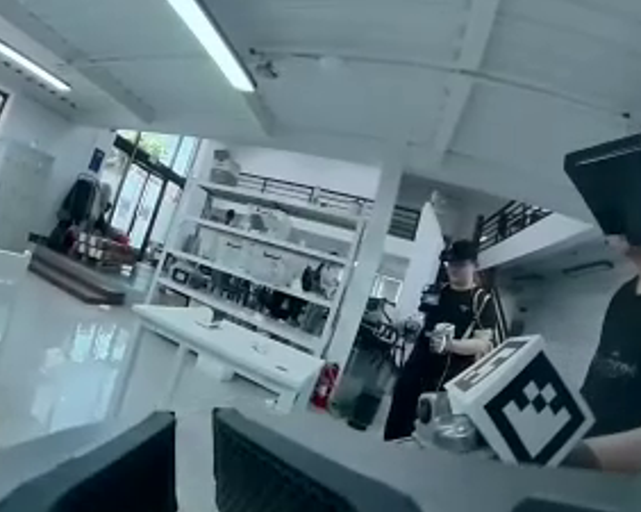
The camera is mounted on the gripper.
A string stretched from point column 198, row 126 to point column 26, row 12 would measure 2.45 m.
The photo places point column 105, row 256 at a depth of 4.37 m.
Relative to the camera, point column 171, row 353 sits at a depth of 2.99 m.
